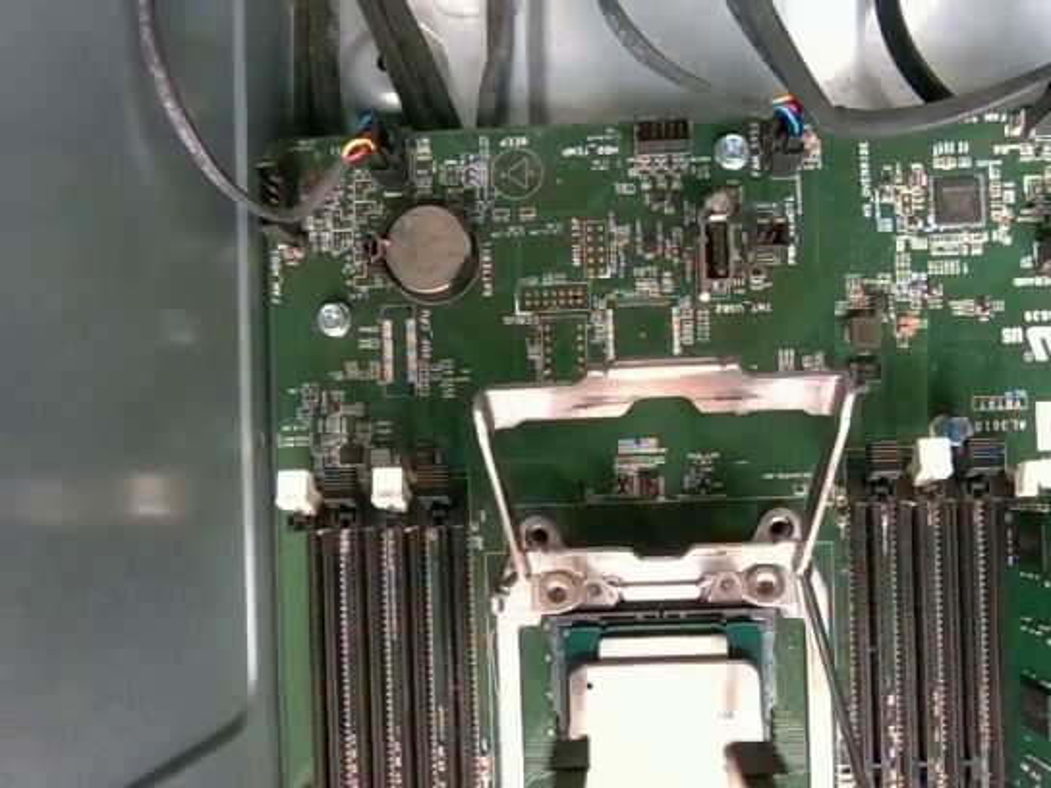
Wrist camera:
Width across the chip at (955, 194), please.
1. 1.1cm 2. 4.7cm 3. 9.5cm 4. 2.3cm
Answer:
1. 1.1cm
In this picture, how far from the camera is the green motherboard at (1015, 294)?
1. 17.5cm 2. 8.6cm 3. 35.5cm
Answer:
1. 17.5cm
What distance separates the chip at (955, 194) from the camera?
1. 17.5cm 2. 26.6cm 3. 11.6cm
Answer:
1. 17.5cm
